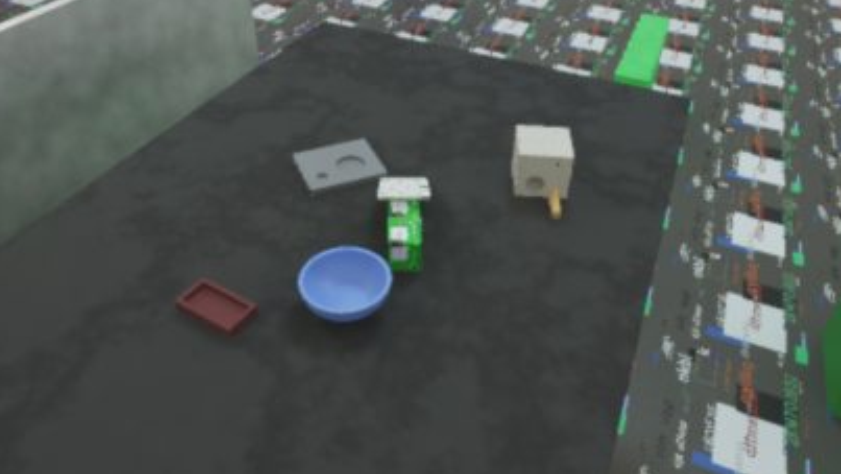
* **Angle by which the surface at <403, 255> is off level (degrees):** 90
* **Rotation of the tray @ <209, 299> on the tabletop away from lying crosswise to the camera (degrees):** 31
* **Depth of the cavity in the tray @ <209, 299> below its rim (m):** 0.009
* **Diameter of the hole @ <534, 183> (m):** 0.027
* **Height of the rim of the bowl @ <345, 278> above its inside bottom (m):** 0.036
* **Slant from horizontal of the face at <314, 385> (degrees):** 0
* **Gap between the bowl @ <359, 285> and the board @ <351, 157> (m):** 0.165
